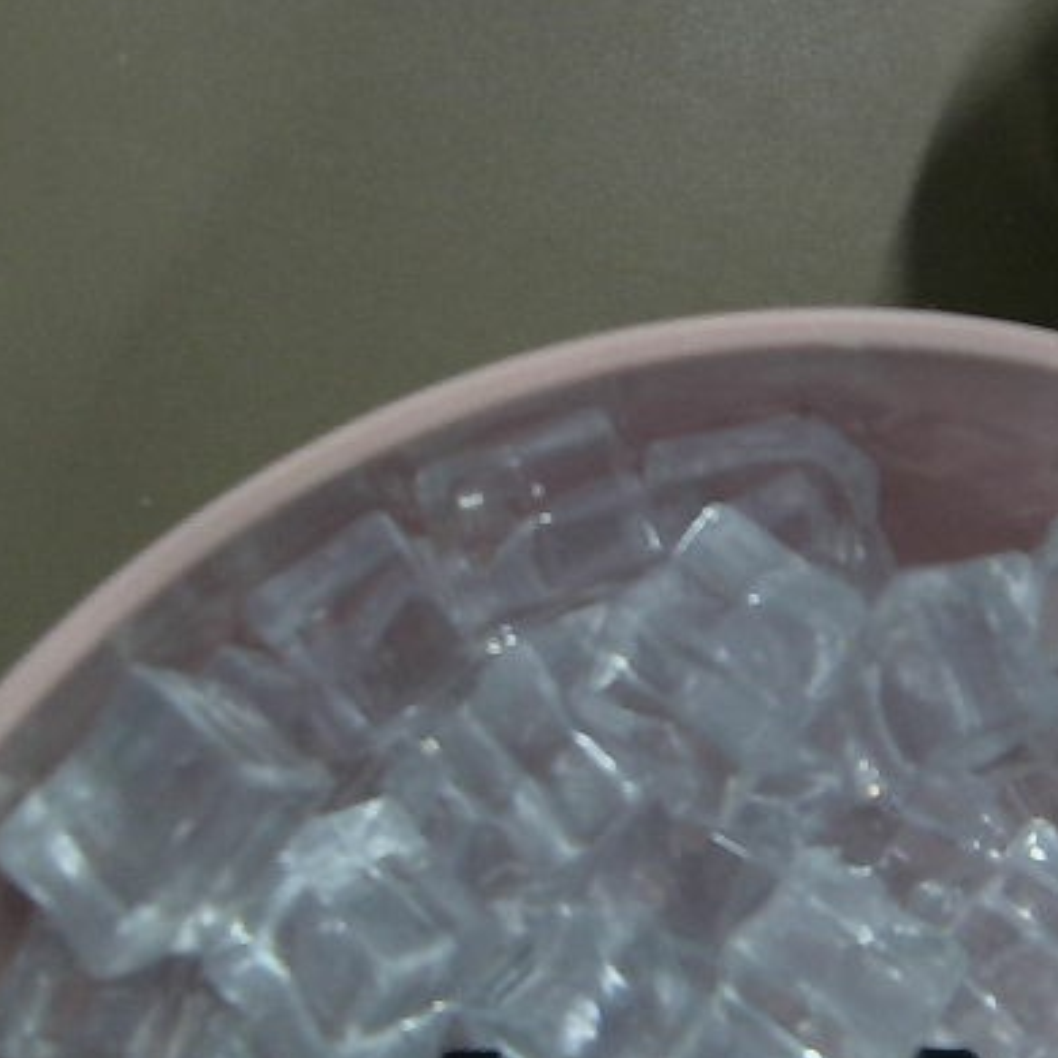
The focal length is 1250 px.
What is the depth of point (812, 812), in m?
0.161
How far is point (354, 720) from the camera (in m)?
0.164
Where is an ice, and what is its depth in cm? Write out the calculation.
Pixel: (180, 790)
Edges: (75, 754), (233, 894)
Size in the image = sqrt((233 - 75)**2 + (894 - 754)**2) = 211 px
True size ~ 2.7 cm
Distance = focal length * true size / size in the image = 1250 * 2.7 / 211 = 16.0 cm
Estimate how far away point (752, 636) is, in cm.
16.5
